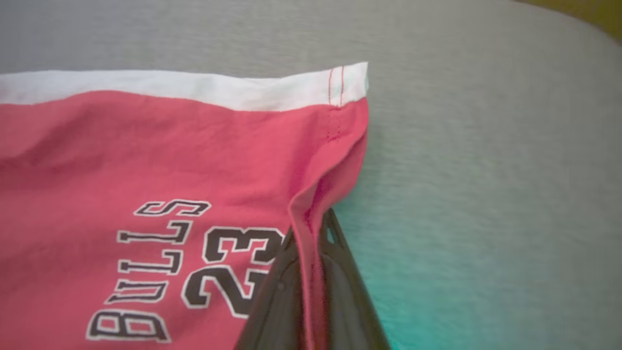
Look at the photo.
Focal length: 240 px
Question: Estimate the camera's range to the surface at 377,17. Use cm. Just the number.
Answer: 16.3

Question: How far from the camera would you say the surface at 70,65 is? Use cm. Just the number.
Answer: 13.7

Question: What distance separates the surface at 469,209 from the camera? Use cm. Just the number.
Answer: 11.1

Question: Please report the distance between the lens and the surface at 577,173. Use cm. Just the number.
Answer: 12.2

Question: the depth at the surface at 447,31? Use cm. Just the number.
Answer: 16.1

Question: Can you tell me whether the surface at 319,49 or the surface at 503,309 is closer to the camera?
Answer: surface at 503,309

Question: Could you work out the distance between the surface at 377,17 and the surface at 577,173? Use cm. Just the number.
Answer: 15.3

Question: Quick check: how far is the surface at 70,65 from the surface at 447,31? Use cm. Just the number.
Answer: 24.4

